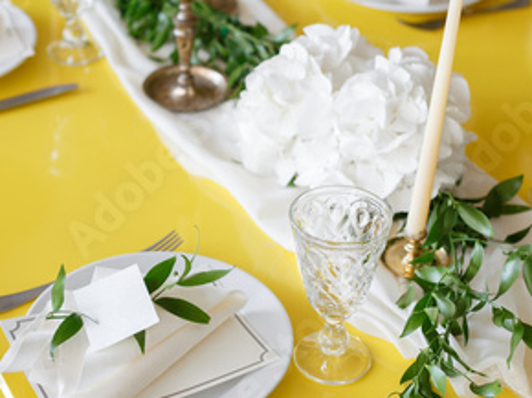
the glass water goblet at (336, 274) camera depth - 4 ft
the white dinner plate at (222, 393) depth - 4 ft
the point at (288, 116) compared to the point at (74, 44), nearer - the point at (288, 116)
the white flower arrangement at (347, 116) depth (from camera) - 5 ft
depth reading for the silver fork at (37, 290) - 5 ft
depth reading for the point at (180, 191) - 5 ft
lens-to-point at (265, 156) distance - 5 ft
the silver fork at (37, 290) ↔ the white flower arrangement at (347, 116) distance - 1 ft
